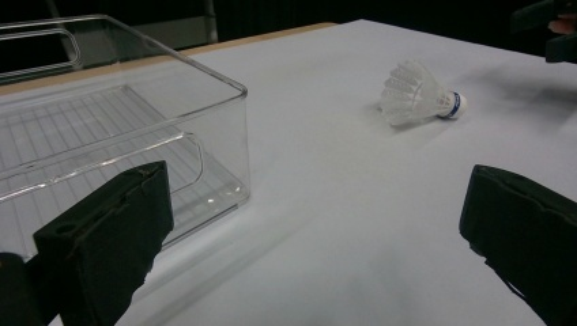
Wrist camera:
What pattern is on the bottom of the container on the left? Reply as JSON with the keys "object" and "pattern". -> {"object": "container bottom", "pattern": "parallel lines"}
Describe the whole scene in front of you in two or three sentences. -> A clear plastic bin stands on the left of a white tabletop, and a white shuttlecock lies on its side towards the upper right. Dark gripper fingers reach in from the left and right edges of the view. The background beyond the table is mostly dark.
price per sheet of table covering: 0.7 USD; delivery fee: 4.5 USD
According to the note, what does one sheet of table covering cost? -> 0.7 USD
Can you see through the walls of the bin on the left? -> Yes, the bin's walls are see-through.
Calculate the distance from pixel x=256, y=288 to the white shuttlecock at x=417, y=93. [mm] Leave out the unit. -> 219
